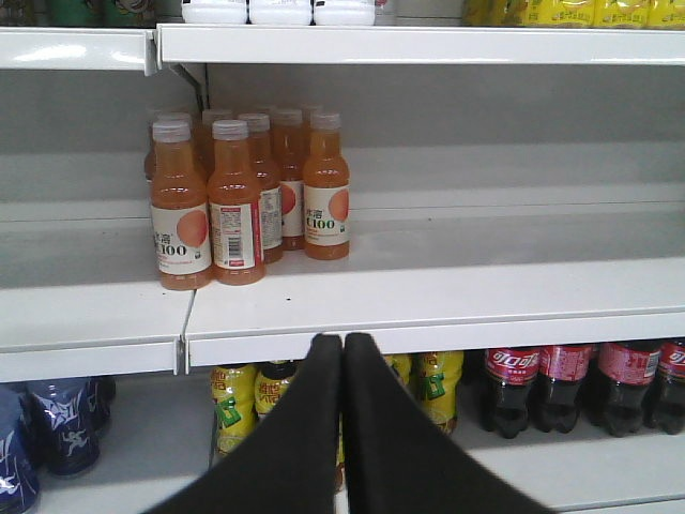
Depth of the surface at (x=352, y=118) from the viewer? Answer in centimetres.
~84 centimeters
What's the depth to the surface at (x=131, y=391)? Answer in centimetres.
~93 centimeters
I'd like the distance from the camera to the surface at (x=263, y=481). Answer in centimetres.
~6 centimeters
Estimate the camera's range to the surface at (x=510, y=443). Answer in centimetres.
~82 centimeters
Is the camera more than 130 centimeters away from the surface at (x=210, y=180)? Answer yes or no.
No
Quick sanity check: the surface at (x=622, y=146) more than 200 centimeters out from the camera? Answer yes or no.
No
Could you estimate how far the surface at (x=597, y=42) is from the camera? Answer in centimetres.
~48 centimeters
